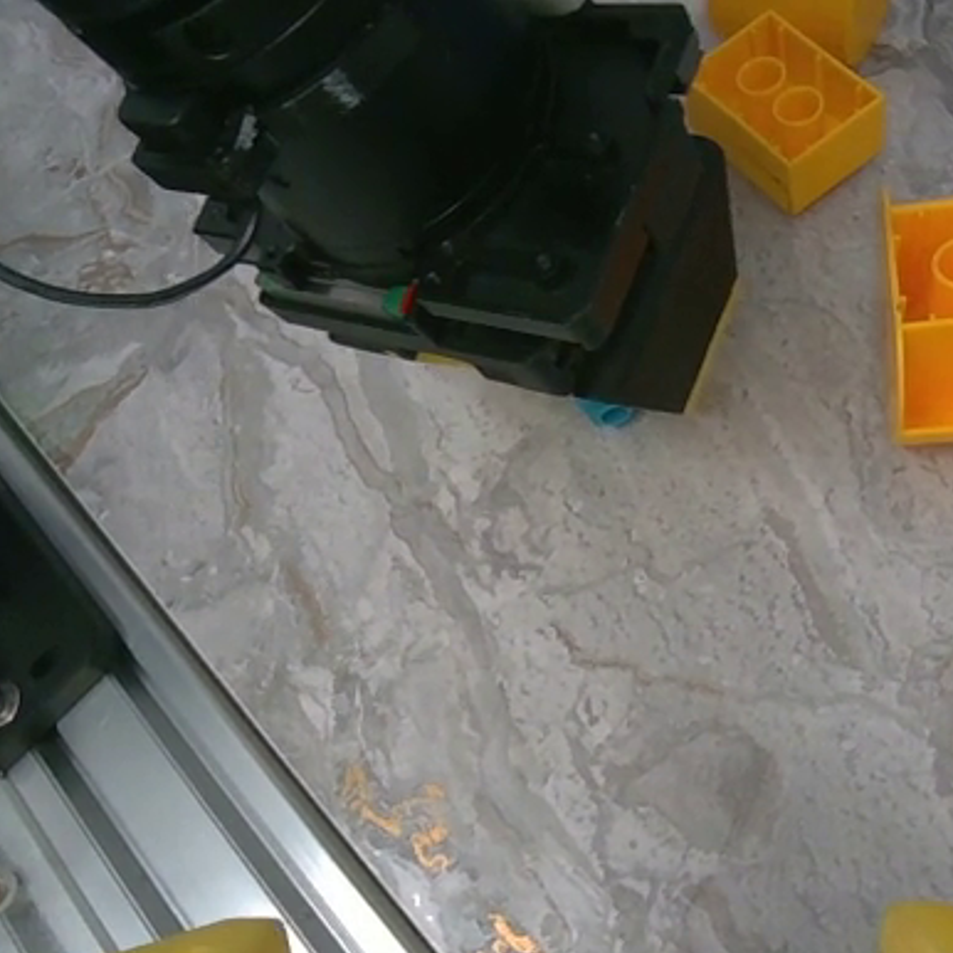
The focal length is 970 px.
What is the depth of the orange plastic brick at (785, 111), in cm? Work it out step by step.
Actual span: about 5.2 cm
Opposite edges: (717, 53), (854, 169)
Span in pixels = sqrt((854 - 717)^2 + (169 - 53)^2) = 180 px
Distance from the camera = focal length * actual span / span in pixels = 970 * 5.2 / 180 = 28.0 cm
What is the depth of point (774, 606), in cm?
23.4
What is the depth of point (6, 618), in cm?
27.7
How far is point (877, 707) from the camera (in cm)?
22.0
